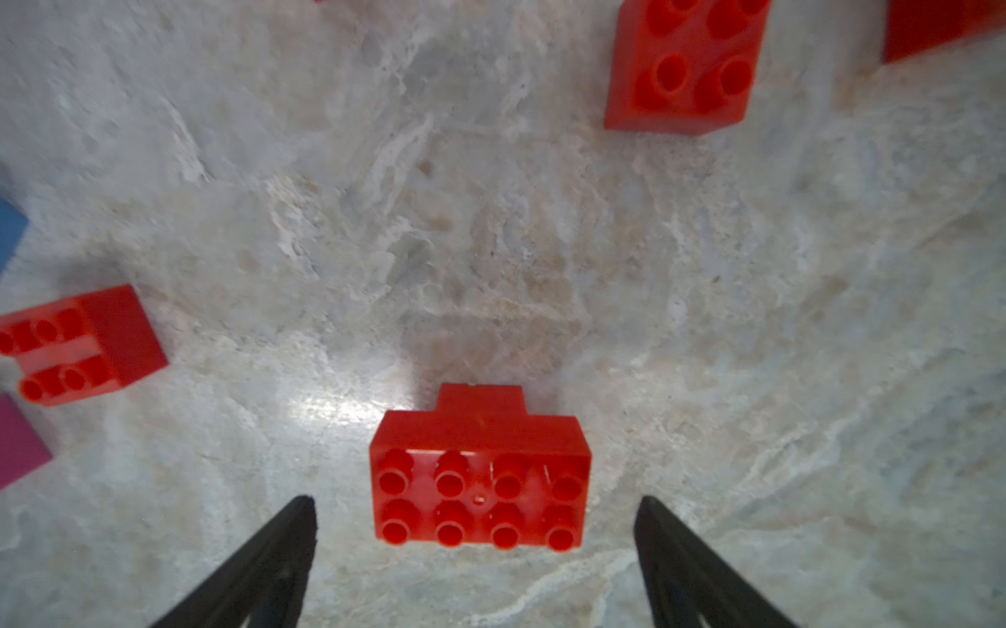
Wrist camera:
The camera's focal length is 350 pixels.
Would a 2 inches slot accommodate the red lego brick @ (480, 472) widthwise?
Nope

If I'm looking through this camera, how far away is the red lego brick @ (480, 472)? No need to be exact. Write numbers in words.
Four inches

